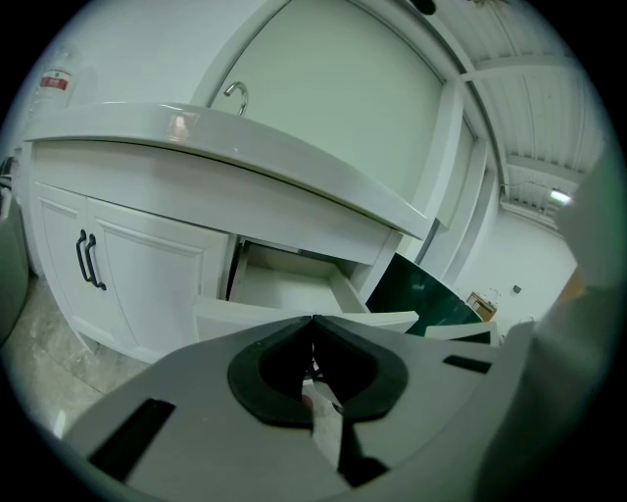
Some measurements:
How much distance separates the camera from the spot at pixel (425, 236)? Roughly is fine.
Answer: roughly 270 mm
Not the pixel distance, the real one: how far is the dark green panel at (422, 294) from the spot at pixel (441, 228)? Roughly is fine.
Answer: roughly 1795 mm
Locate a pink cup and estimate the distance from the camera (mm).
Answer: no pink cup in this image
